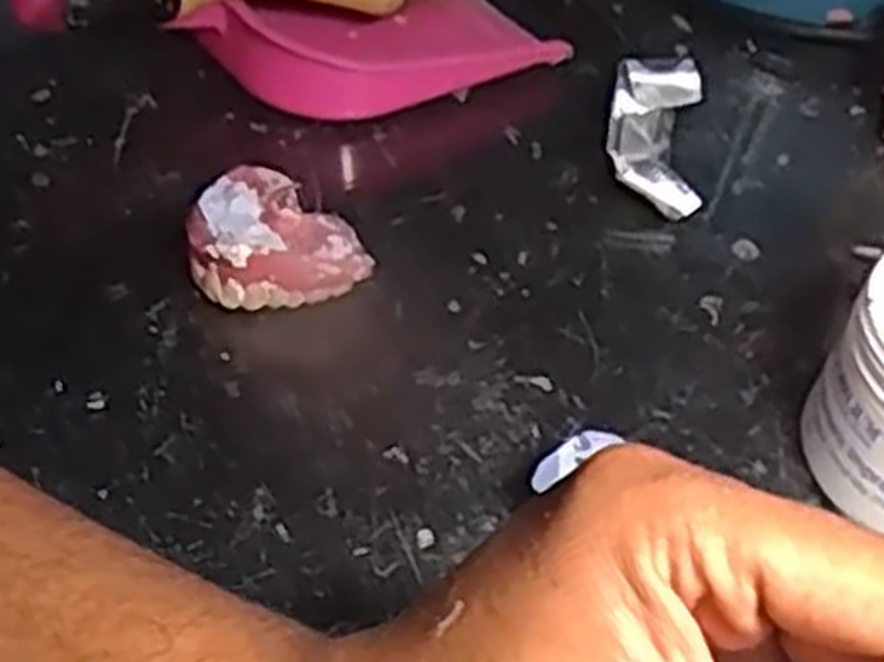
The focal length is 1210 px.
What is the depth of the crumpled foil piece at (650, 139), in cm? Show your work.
Edges: (671, 58), (671, 222)
Physical size ≈ 6.3 cm
Size in pixels = 222 − 58 = 164 px
Depth = focal length × physical size / size in pixels = 1210 × 6.3 / 164 = 46.5 cm
